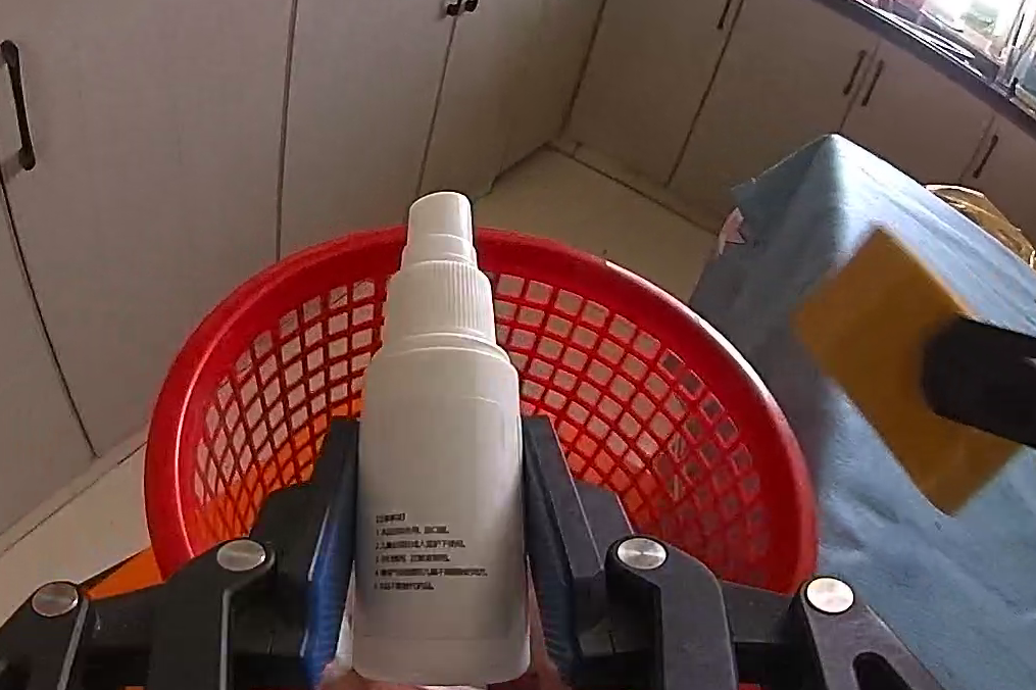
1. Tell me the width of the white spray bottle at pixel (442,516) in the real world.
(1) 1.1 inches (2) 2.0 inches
(1)
